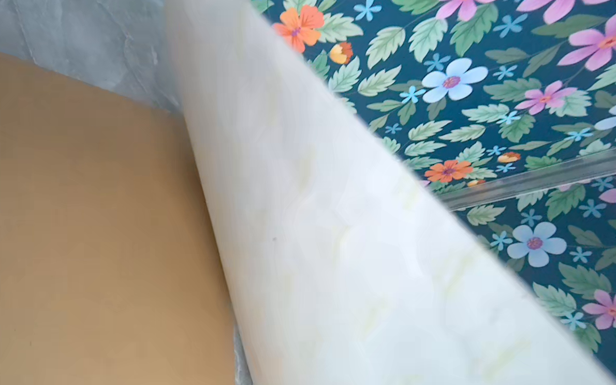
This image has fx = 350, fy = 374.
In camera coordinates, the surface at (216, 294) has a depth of 39.6cm.
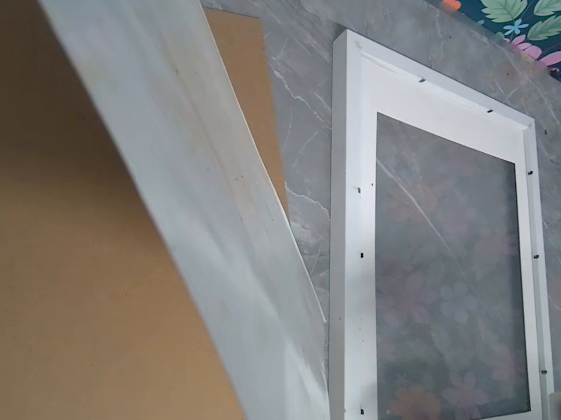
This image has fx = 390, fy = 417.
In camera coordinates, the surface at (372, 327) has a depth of 36.0cm.
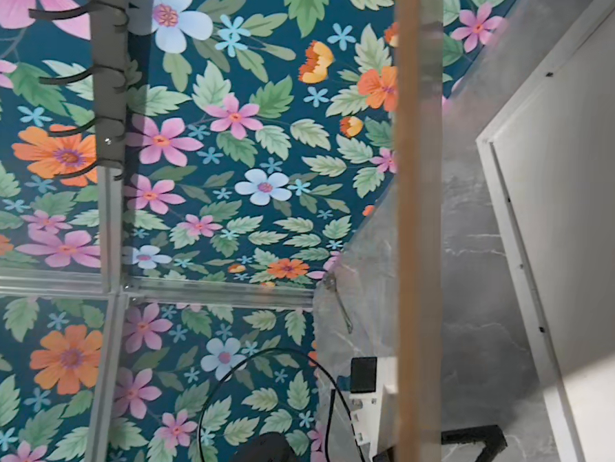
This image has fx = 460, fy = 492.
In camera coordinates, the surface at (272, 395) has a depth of 103.0cm.
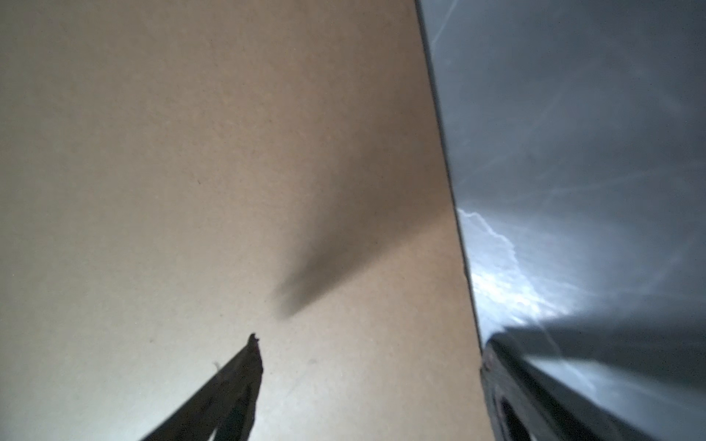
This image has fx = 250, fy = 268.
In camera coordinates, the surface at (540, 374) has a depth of 8.1cm.
